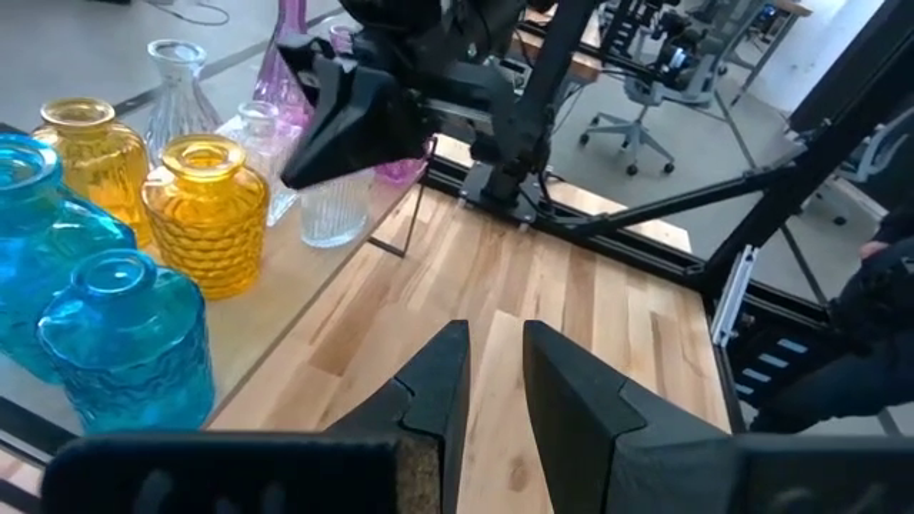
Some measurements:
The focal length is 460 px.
Q1. To drag the yellow vase at (x=204, y=193) toward the centre of the photo, which way should it be pulled, right or left?
A1. right

Q2. Suppose the picture is rotated 270 degrees counterclockwise. Is the yellow vase at (x=204, y=193) then in the top or bottom half?
A2. top

